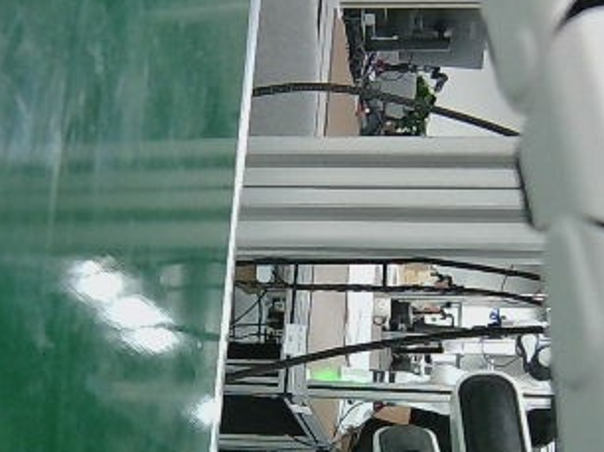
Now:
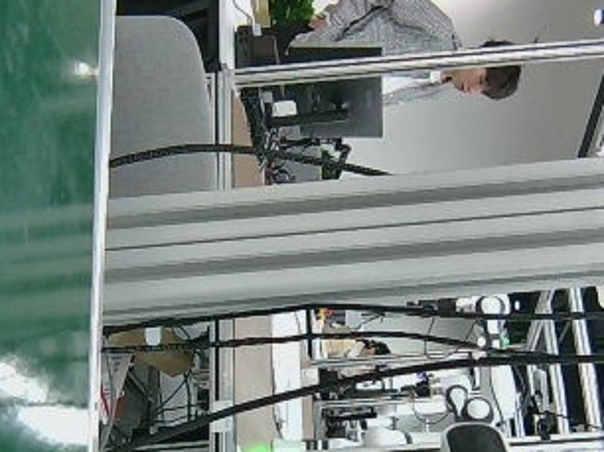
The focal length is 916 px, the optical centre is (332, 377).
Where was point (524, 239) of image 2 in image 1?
out of view
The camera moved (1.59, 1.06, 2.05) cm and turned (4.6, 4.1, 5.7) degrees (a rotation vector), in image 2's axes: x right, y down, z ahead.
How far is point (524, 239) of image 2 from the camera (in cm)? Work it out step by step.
Same point in image 1: out of view, so can't triangulate
Depth by eye ≈ 45.9 cm
